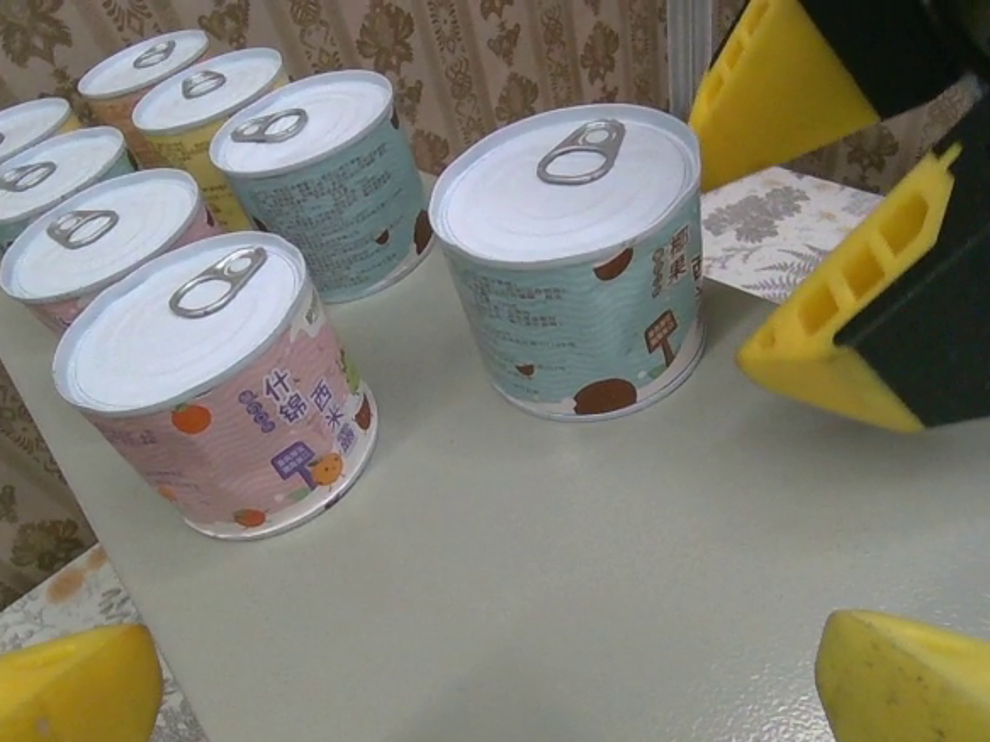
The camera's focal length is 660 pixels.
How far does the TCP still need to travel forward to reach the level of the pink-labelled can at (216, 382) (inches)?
3.2
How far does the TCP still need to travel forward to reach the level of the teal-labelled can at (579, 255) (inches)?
3.6
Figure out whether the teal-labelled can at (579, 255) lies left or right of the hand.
right
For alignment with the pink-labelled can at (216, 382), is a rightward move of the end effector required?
No
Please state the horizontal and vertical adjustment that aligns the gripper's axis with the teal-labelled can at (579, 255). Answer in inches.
right by 0.9 and up by 1.4
